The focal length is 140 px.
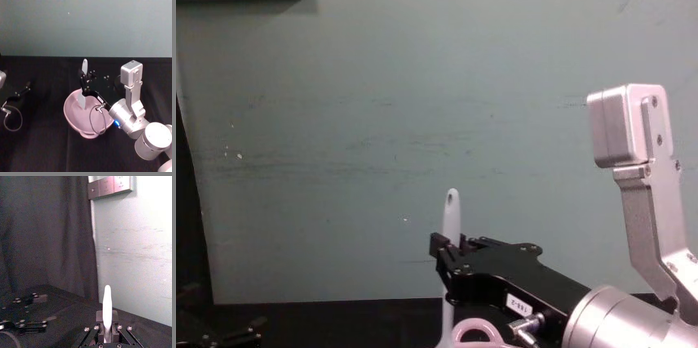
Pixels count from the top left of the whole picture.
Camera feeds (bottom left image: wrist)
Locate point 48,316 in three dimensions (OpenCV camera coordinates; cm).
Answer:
(-13.5, 19.5, 51.6)

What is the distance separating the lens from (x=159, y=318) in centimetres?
72.4

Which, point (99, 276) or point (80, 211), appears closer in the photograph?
point (80, 211)

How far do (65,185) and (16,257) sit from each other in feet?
1.54

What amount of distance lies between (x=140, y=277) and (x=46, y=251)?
0.55m

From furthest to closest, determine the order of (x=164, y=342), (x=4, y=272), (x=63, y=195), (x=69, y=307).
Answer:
(x=63, y=195)
(x=4, y=272)
(x=69, y=307)
(x=164, y=342)

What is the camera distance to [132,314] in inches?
18.64

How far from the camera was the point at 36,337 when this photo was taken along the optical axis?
1.360ft

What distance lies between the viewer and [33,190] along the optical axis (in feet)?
2.40

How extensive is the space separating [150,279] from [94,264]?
34.9 cm

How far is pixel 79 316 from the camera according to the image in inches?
19.52

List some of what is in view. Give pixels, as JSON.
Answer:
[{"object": "spoon", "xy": [106, 309]}]

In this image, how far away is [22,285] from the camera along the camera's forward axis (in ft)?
2.63

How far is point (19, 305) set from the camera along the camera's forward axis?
1.110 ft

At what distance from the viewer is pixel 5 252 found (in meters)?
0.71

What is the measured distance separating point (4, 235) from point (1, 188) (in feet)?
0.69

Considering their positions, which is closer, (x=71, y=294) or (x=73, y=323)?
(x=73, y=323)

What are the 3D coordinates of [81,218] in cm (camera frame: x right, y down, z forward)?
(-2.4, -26.1, 85.1)
